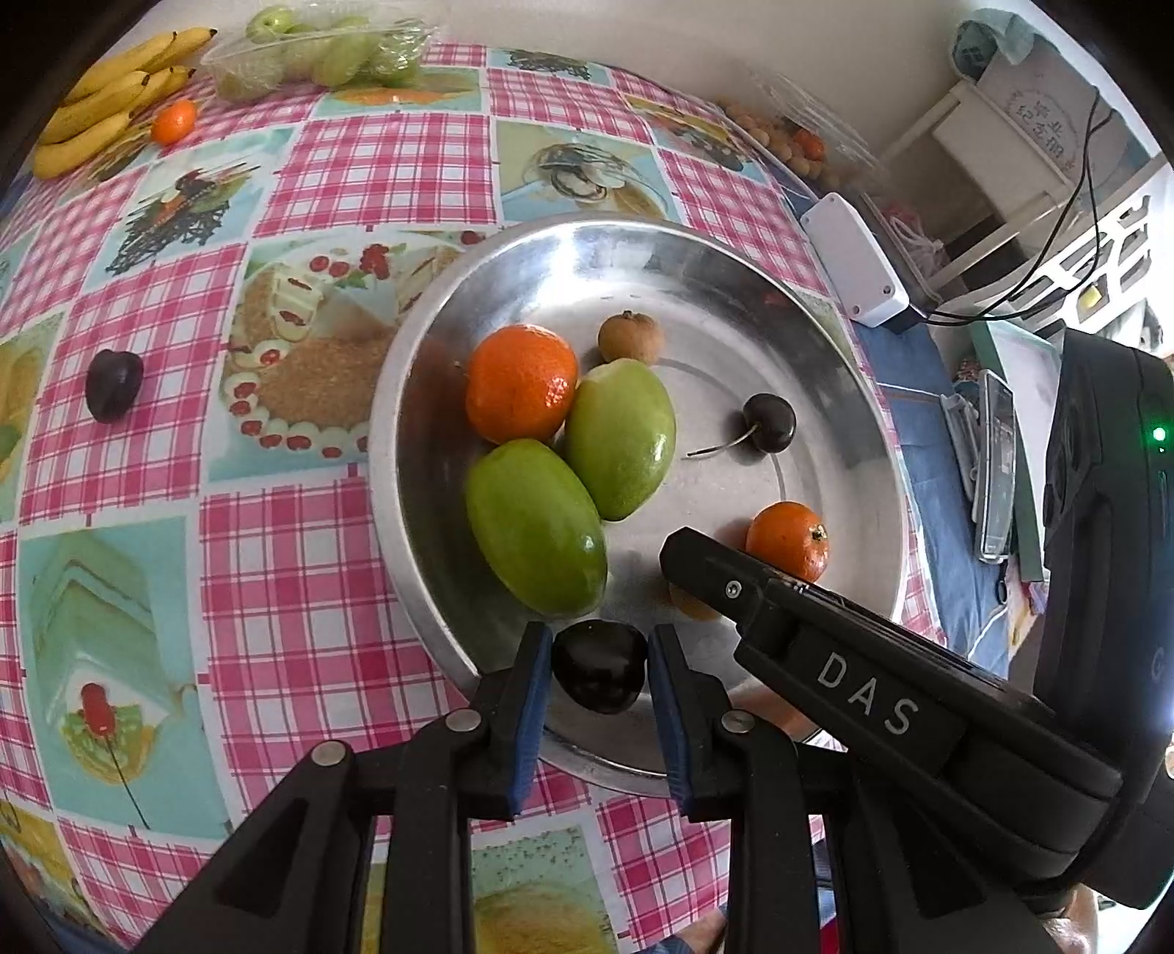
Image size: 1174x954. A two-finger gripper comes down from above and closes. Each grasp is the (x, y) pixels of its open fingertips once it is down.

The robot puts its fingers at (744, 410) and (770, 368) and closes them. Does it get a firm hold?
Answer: No

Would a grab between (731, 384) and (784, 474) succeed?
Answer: Yes

